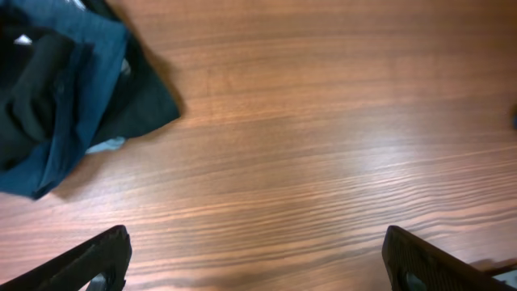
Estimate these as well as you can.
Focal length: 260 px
[request] What is the lateral distance, with direction, from the gripper tips to the black garment at (33, 59) in inches? A rough figure will do.
[reply] Best guess: 10 in to the left.
[request] Which way is the fabric at (86, 81), left or right of the gripper jaws?
[reply] Left for the fabric at (86, 81).
[request] How far must you still advance to be level with the black garment at (33, 59) in inches? A rough figure will do.
[reply] Roughly 9 in.
